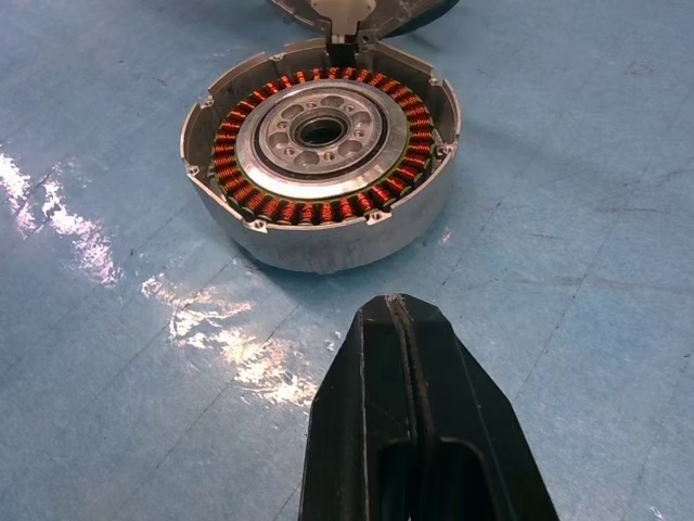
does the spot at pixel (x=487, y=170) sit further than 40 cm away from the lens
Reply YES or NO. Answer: NO
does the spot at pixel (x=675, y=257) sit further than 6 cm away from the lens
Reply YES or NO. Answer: YES
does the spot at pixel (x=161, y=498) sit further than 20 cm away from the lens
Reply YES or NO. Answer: NO
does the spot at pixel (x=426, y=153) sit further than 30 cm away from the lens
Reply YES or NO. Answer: NO
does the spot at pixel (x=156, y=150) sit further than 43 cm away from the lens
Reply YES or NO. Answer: NO
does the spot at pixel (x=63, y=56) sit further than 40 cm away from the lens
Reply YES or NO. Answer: NO
